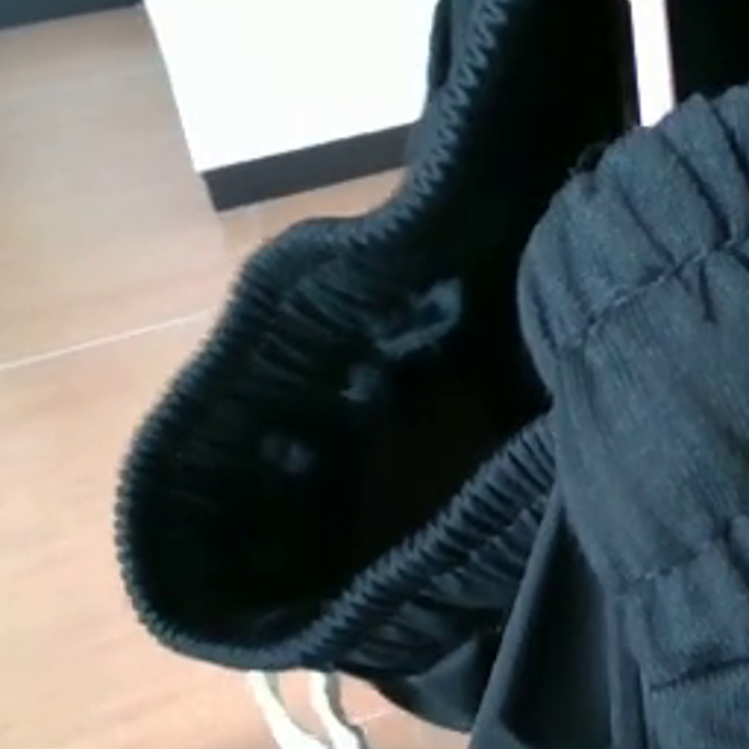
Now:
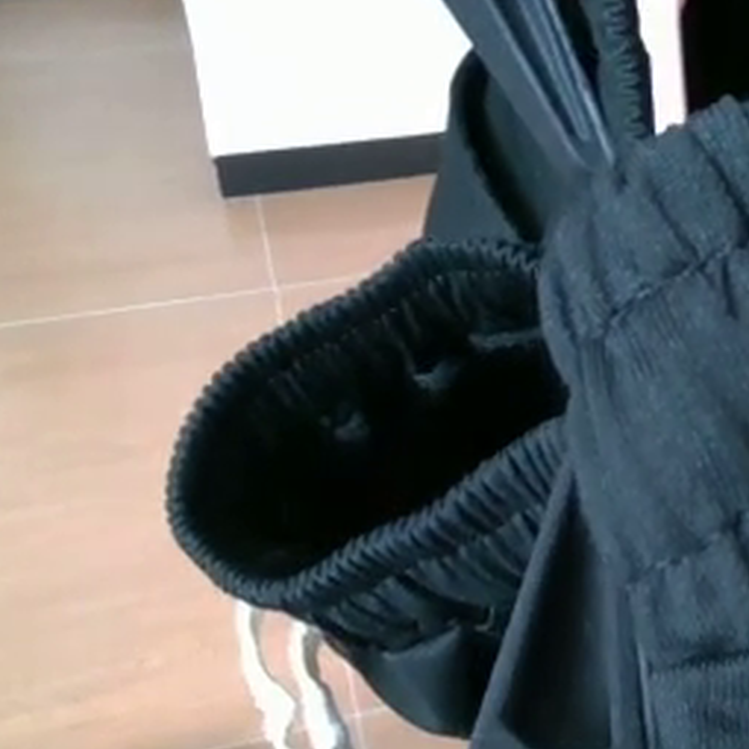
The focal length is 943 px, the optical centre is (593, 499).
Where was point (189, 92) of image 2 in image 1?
[168, 110]
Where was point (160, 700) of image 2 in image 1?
[211, 709]
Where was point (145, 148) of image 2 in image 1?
[132, 173]
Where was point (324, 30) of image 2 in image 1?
[293, 31]
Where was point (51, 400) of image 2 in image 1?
[70, 430]
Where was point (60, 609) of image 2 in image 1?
[104, 632]
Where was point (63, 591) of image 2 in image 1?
[104, 614]
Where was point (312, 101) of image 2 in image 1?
[290, 104]
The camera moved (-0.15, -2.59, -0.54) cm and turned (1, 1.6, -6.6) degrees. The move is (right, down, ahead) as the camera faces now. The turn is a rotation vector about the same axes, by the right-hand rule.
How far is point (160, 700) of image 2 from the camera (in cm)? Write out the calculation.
Same point in image 1: (211, 709)
Lens distortion: small
Corrected for the turn = (211, 709) rotated by (-1, -1.6, 6.6) degrees = (156, 681)
Disparity in y = 681 − 700 = -19 px
Pixels from centre = 681 − 499 = 182 px
Depth = (focal length × move down − pixels from centre × move ahead) ÷ disparity = (943 × (-2.59) − 182 × (-0.54)) ÷ (-19) = (-2442.37 − (-98.28)) ÷ (-19) = -2344.09 ÷ (-19) = 123.4 cm
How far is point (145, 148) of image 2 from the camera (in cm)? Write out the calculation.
Same point in image 1: (132, 173)
Lens distortion: small
Corrected for the turn = (132, 173) rotated by (-1, -1.6, 6.6) degrees = (142, 134)
Disparity in y = 134 − 148 = -14 px
Pixels from centre = 134 − 499 = -365 px
Depth = (focal length × move down − pixels from centre × move ahead) ÷ disparity = (943 × (-2.59) − (-365) × (-0.54)) ÷ (-14) = (-2442.37 − 197.1) ÷ (-14) = -2639.47 ÷ (-14) = 188.5 cm
